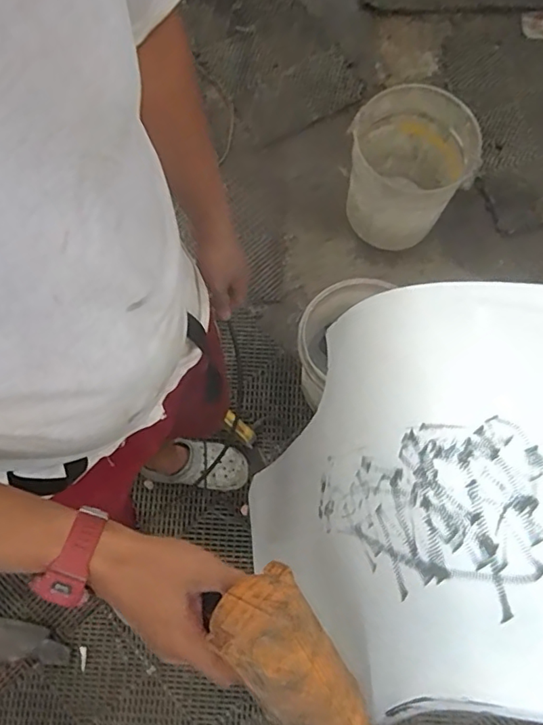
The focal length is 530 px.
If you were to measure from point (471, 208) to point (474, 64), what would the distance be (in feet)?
1.470

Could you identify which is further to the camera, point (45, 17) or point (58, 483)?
point (58, 483)

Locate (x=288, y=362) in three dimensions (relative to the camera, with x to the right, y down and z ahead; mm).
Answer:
(49, 11, 1507)

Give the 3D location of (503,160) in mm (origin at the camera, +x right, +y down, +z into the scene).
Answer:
(699, -593, 1699)

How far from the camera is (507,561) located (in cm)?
41.3

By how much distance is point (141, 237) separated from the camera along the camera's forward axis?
1.227ft

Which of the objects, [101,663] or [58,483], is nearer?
[58,483]

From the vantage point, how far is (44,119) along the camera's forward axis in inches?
9.98

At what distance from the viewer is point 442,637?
0.422 m

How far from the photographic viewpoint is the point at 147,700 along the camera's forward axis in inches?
47.39

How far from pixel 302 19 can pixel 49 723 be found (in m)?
2.158

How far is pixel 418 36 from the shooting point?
1.835 m

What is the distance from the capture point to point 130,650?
4.095 feet

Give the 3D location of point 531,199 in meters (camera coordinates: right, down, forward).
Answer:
(0.807, -0.490, 1.731)

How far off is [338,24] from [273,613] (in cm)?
200.8

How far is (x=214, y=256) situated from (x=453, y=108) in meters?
1.089

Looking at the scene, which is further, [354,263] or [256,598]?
[354,263]

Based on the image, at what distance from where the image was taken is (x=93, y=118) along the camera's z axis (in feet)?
0.908

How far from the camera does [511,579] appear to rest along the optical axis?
1.340 ft

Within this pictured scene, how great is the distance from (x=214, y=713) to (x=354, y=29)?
209.0 centimetres

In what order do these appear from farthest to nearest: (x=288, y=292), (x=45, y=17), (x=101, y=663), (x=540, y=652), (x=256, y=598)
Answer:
(x=288, y=292) → (x=101, y=663) → (x=540, y=652) → (x=256, y=598) → (x=45, y=17)

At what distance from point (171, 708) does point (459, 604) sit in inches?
42.81

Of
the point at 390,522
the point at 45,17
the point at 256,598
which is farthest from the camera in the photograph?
the point at 390,522
